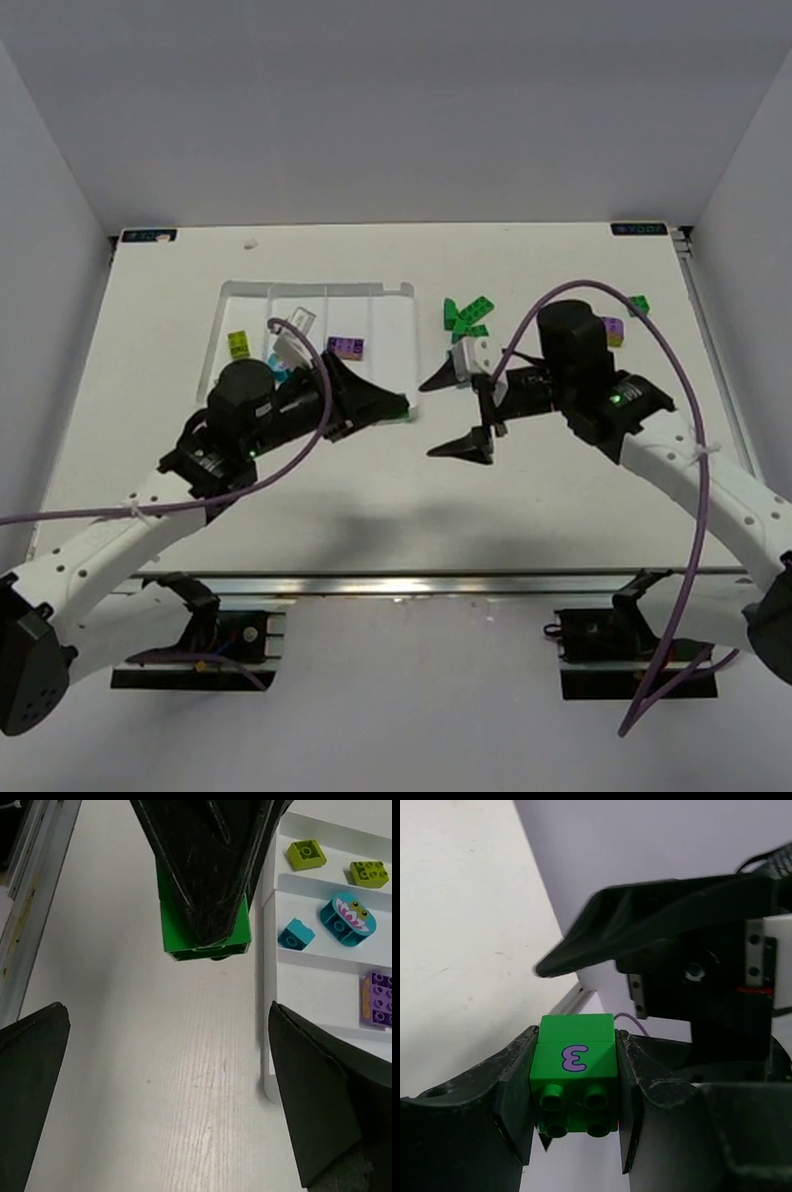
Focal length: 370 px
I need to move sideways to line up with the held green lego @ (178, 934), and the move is 0.4 centimetres to the right.
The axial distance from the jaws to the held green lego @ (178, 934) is 1.5 centimetres.
